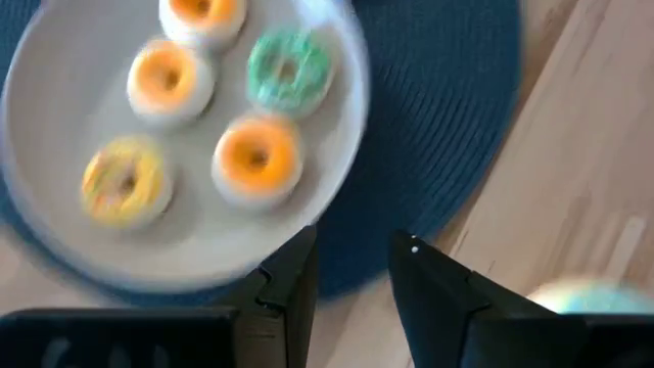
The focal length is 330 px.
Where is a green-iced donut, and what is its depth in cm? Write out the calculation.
Location: (289, 62)
Opposite edges: (290, 31), (290, 116)
Size in pixels = 116 - 31 = 85 px
True size ≈ 4.7 cm
Depth = focal length * true size / size in pixels = 330 * 4.7 / 85 = 18.2 cm
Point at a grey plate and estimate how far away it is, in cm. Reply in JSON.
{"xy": [66, 111], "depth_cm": 19.8}
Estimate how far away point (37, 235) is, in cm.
19.3
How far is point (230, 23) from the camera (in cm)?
19.2
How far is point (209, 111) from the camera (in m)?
0.199
